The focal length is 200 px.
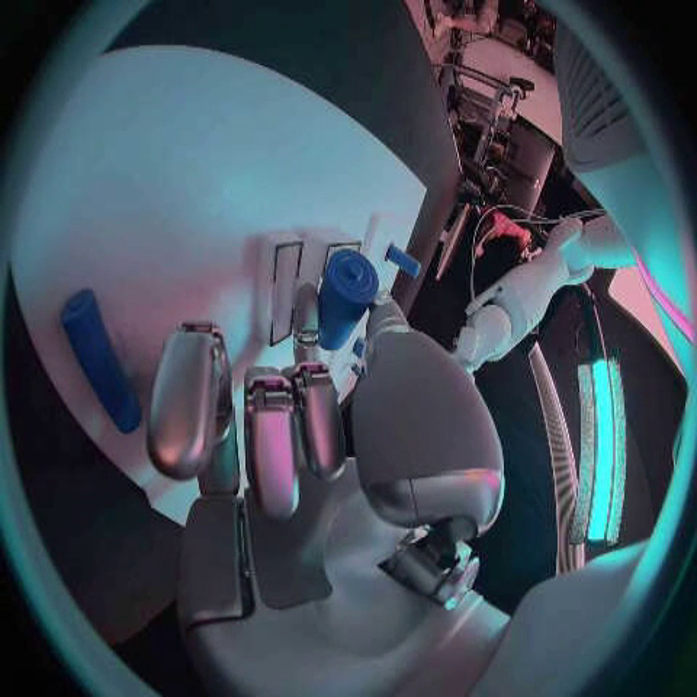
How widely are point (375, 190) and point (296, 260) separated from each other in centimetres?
10.0

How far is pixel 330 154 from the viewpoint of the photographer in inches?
3.72

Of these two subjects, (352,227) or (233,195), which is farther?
(352,227)

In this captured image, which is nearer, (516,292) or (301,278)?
(301,278)

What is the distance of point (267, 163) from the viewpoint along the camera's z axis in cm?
7.1

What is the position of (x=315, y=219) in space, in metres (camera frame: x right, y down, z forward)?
(-0.018, -0.065, 0.114)

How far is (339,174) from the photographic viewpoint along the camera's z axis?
109mm

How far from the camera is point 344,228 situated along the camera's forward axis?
14.1 cm

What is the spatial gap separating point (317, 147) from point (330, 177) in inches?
0.80

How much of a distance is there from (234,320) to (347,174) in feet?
0.347

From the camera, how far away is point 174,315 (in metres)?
0.068

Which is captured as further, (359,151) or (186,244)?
(359,151)

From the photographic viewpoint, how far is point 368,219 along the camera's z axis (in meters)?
0.161

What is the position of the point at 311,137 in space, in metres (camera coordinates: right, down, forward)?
(-0.017, -0.089, 0.080)

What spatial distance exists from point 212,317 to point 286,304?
4.4cm

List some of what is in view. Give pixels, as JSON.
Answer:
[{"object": "blue cylinder", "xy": [347, 295]}, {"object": "white task board", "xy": [174, 190]}]

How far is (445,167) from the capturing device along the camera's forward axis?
0.906 feet

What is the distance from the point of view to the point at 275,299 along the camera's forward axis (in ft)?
0.343
